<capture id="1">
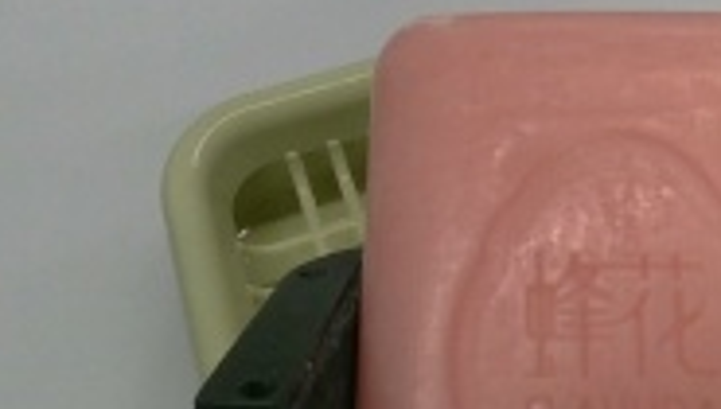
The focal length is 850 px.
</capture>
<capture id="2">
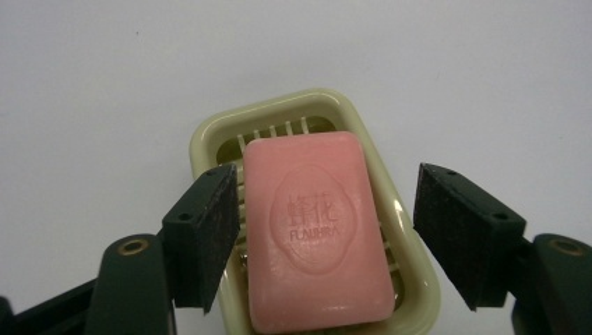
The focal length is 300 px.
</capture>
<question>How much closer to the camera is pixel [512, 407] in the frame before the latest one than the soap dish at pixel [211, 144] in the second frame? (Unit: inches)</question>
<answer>3.1 inches.</answer>
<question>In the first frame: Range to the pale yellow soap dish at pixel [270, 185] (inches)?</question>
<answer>7.2 inches.</answer>
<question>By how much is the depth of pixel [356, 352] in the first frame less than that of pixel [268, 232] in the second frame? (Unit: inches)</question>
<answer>1.1 inches.</answer>
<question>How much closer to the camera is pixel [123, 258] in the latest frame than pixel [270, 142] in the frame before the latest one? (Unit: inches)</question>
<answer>4.5 inches.</answer>
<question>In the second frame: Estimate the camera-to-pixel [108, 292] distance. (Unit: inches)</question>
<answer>2.1 inches.</answer>
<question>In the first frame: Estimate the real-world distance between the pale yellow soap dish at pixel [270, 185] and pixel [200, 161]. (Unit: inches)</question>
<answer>0.7 inches.</answer>
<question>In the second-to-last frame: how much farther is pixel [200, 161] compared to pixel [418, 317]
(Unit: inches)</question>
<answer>3.7 inches.</answer>
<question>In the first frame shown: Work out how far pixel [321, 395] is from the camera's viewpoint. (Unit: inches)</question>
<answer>2.9 inches.</answer>
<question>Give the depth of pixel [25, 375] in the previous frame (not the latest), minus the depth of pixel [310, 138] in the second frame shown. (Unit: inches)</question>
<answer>2.4 inches.</answer>
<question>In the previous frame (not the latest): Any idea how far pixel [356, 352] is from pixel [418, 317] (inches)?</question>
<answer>0.4 inches.</answer>
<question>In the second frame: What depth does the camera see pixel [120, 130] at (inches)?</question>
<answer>7.3 inches.</answer>
